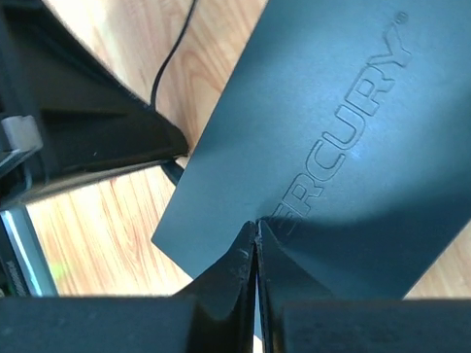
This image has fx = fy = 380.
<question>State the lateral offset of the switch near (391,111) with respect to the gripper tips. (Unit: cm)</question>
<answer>4.4 cm to the right.</answer>
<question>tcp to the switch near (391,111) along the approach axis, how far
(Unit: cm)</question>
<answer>1.4 cm.</answer>
